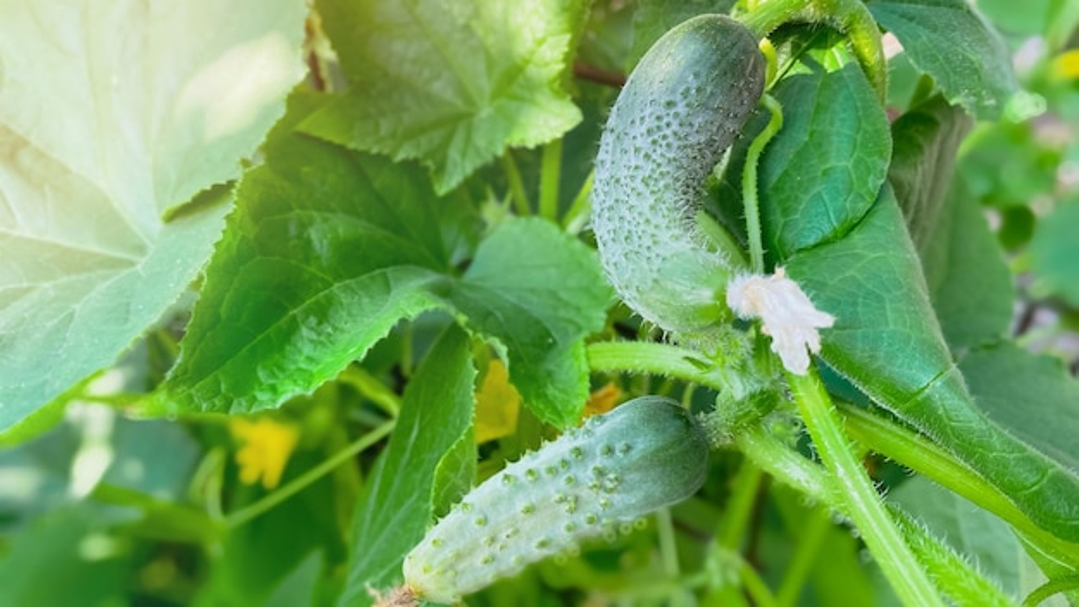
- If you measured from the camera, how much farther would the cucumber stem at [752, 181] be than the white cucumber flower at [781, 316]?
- roughly 74 millimeters
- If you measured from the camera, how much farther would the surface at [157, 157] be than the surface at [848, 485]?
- roughly 123 millimeters
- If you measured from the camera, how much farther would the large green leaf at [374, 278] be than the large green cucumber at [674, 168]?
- roughly 85 millimeters
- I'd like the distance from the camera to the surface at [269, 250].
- roughly 580 millimeters
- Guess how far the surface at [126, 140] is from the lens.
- roughly 635 millimeters
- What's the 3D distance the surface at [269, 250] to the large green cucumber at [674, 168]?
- roughly 148 millimeters
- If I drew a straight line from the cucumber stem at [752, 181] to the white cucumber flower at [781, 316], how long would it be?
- roughly 86 millimeters
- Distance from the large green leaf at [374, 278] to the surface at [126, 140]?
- roughly 113 millimeters
